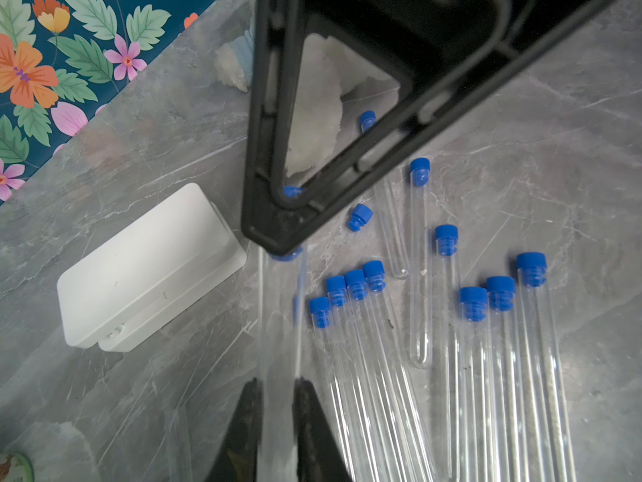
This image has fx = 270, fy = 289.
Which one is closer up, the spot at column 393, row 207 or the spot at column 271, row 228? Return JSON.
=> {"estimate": "spot at column 271, row 228"}
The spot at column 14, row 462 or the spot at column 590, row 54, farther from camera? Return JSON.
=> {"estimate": "spot at column 590, row 54"}
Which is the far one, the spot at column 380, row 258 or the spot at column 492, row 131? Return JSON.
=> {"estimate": "spot at column 492, row 131"}
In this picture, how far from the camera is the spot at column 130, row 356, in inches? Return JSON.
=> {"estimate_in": 8.5}
